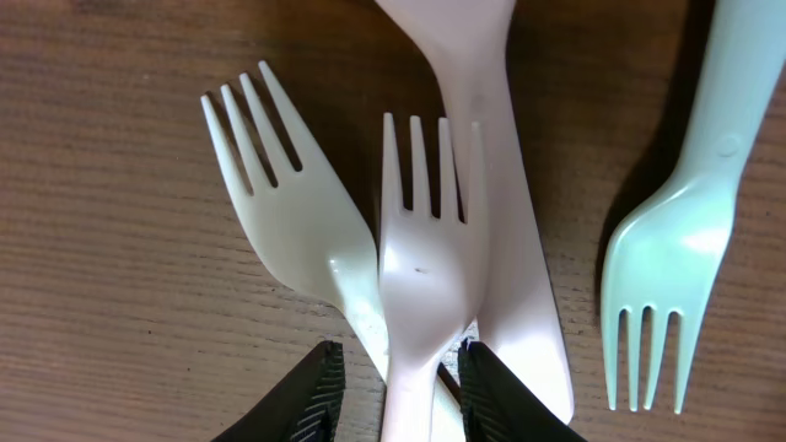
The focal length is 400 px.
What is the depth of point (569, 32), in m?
0.078
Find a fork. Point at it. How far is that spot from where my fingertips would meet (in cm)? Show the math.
Where the fingertips would meet: pixel (390, 362), depth ≈ 9.5 cm
Fork: pixel (435, 249), depth ≈ 8.7 cm
Forward = object depth − fingertip depth = 8.7 − 9.5 = -0.8 cm
Right of the fingertips ≈ 1.0 cm
Down from the fingertips ≈ -2.7 cm
Total distance = √(forward² + right² + down²) = √((-0.8)² + 1.0² + (-2.7)²) = 3.0 cm
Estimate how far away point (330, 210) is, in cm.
9.5
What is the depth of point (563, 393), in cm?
10.9
